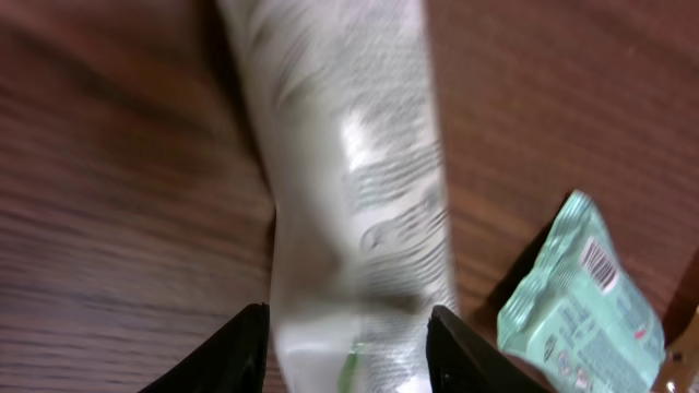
1. How far left or right should I steer the arm to line up with the teal packet? Reply in plain English.
Lining my fingers up with the teal packet takes a sideways move of 0.113m to the right.
2. Distance the end effector must still advance to draw even with the white tube? Reply in plain English.
Moving straight along its axis, the tool tip reaches the level of the white tube after 0.024m.
3. The teal packet: still ahead of the fingertips after they advance 0.089m in the direction they face?
no
4. Find the left/right offset of the white tube relative to the tips of the gripper. Reply in plain English.
The TCP must translate sideways to align with the white tube, by 0.006m to the right.
